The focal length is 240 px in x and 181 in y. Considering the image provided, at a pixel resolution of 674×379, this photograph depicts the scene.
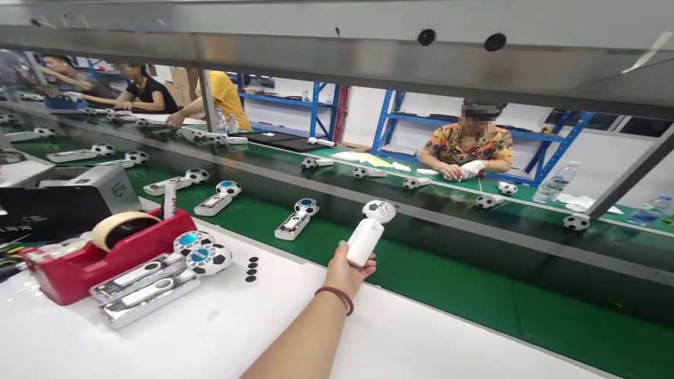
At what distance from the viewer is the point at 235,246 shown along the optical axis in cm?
48.7

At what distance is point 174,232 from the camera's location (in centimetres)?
44.8

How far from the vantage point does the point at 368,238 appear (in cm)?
41.5

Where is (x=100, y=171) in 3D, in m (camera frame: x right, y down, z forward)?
(-0.466, -0.047, 0.500)

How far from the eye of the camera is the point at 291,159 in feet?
4.743

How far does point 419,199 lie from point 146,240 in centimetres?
124.6

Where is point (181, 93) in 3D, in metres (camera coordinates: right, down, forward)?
(-3.250, -2.673, 5.367)

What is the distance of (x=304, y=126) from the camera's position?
4.009m

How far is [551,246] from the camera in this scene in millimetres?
619

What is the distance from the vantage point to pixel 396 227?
1436 millimetres

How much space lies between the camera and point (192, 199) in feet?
2.525

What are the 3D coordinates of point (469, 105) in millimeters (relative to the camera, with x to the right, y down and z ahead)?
(598, -500, 1068)

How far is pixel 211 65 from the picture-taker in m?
1.315

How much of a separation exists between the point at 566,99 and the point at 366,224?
2.875ft
